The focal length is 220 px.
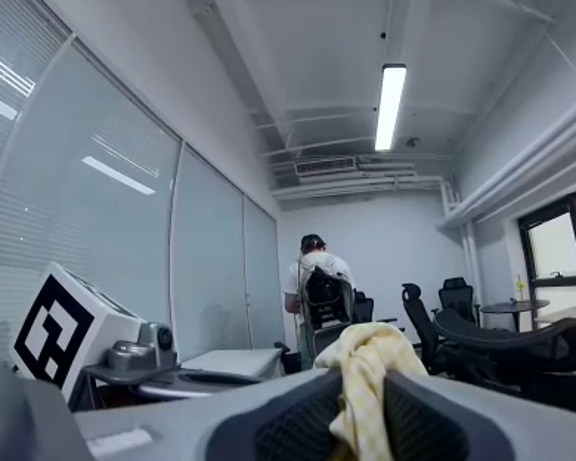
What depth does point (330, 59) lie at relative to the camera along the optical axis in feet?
7.648

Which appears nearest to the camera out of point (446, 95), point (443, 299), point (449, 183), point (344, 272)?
point (344, 272)

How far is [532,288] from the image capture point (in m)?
1.776

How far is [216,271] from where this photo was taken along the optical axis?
2.253 meters

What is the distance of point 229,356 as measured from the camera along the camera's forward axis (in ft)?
5.314

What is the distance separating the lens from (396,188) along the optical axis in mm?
3604

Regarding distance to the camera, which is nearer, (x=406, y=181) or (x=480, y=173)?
(x=480, y=173)

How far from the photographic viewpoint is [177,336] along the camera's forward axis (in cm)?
157.8

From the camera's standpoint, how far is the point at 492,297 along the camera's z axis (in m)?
2.444

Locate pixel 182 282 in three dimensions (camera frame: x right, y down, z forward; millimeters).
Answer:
(-858, 396, 1777)

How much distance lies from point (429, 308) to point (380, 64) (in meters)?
3.727

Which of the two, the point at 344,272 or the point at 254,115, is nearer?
the point at 344,272

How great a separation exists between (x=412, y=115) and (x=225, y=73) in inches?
104.51

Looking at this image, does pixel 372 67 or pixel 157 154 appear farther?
pixel 372 67

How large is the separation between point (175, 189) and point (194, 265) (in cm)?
64.0

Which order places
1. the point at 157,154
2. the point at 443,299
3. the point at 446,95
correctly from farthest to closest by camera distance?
1. the point at 443,299
2. the point at 446,95
3. the point at 157,154

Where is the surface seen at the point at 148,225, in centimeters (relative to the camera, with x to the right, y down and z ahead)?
(-99.7, -5.3, 157.2)

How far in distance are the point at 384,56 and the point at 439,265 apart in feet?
10.843

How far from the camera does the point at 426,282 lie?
10.590ft

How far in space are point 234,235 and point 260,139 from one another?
195.2 cm

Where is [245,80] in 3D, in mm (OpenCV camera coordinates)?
(-645, -1979, 2830)

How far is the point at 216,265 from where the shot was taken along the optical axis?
7.454 feet

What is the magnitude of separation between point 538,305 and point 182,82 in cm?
428.2
